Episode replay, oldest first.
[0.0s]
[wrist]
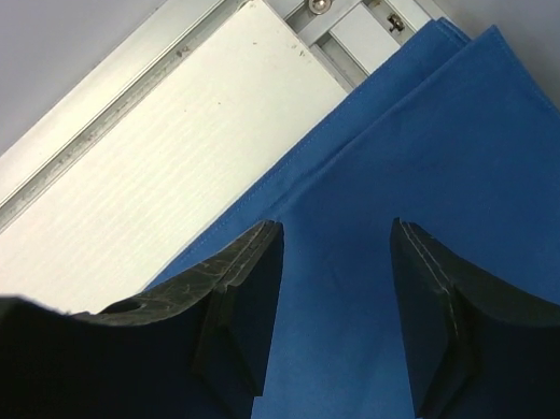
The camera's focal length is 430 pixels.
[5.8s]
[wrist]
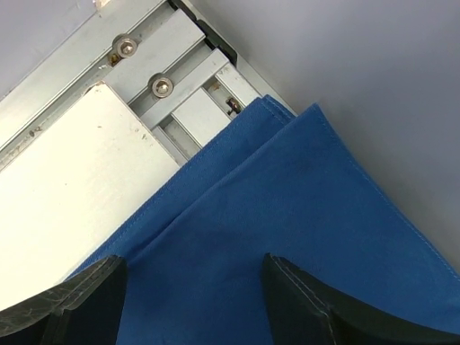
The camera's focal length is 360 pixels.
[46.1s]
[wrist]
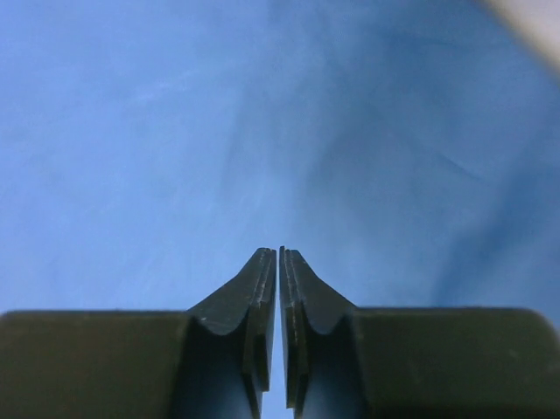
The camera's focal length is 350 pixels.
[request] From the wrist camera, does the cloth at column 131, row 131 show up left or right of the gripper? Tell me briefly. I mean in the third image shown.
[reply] Hmm, left.
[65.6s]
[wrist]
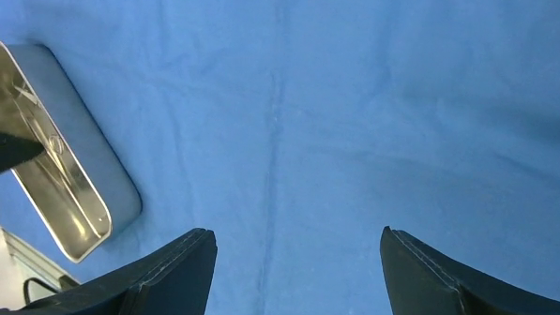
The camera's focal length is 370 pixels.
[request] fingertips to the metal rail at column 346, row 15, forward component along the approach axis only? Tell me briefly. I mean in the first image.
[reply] That'd be 4.0 in.
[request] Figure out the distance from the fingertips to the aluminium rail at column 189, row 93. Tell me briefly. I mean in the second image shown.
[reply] The gap is 3.4 in.
